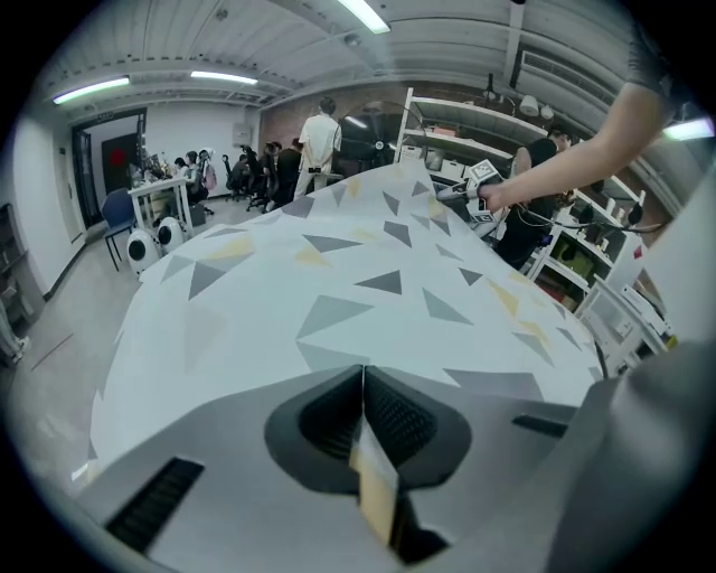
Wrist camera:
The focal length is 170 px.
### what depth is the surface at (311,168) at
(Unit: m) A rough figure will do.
around 1.64 m

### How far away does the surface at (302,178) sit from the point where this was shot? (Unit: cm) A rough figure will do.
around 175 cm

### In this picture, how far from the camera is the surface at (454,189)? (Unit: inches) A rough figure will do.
around 16 in

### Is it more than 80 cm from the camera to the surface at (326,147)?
yes

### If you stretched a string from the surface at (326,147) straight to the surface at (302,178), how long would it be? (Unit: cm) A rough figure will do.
around 45 cm

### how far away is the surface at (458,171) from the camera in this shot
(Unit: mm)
around 1401 mm

